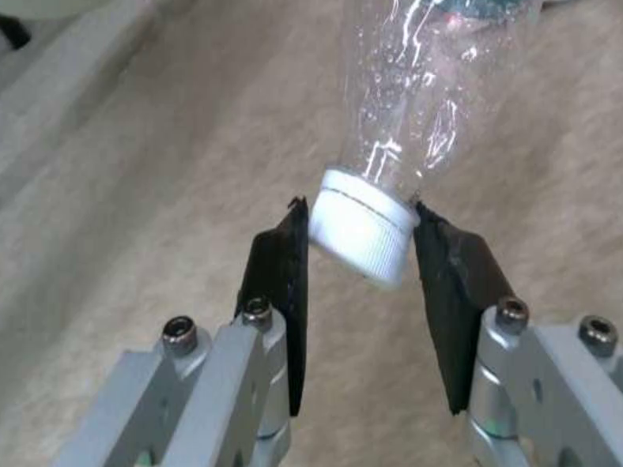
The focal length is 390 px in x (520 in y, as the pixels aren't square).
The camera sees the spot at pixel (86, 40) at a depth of 47.9cm.
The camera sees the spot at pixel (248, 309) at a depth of 8.5cm.
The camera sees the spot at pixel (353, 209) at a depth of 11.5cm.
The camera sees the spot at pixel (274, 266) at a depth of 9.9cm.
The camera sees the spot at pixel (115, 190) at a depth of 33.2cm.
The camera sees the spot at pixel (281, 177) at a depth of 28.3cm.
